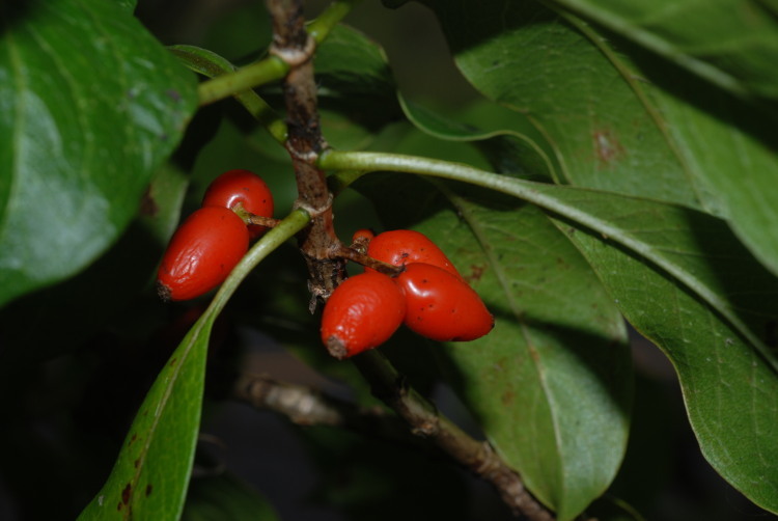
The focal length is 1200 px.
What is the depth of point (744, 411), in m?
0.159
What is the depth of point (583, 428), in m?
0.182
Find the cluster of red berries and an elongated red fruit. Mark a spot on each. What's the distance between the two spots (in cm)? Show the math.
Cluster of red berries: at (403, 298), depth ≈ 14.4 cm
Elongated red fruit: at (442, 305), depth ≈ 14.5 cm
Difference across the image ≈ 0.5 cm
Depth difference = 14.5 - 14.4 = 0.1 cm
Total distance = sqrt(difference across the image^2 + depth difference^2) = sqrt(0.5^2 + 0.1^2) = 0.5 cm
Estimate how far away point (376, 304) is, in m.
0.140
